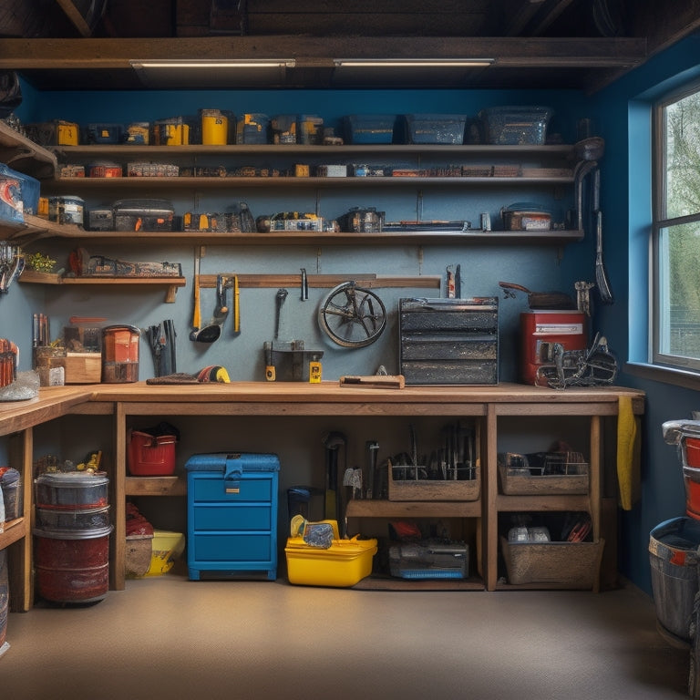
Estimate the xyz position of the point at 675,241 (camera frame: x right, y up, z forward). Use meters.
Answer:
(1.67, 0.55, 4.28)

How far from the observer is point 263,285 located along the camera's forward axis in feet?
16.9

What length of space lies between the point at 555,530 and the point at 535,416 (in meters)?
0.68

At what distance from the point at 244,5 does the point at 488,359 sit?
2.59 meters

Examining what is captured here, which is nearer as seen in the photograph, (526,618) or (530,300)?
(526,618)

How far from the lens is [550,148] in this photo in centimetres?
488

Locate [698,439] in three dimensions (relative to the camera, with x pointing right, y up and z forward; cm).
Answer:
(131, -34, 312)

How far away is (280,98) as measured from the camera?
516 centimetres

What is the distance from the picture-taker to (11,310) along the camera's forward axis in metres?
4.62

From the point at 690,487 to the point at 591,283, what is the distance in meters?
2.07

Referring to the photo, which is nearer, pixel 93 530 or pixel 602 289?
pixel 93 530

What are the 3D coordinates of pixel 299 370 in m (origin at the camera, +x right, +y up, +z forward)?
(-0.31, -0.12, 5.08)

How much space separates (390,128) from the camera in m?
4.94

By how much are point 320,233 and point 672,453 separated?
2.25 metres

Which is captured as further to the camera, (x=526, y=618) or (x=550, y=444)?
(x=550, y=444)

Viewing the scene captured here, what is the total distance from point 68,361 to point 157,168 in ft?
4.05

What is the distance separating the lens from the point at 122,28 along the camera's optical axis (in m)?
5.16

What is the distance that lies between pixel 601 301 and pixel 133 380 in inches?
111

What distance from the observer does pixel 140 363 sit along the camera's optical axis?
5.15 m

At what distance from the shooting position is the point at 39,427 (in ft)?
16.3

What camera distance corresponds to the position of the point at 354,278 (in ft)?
17.0
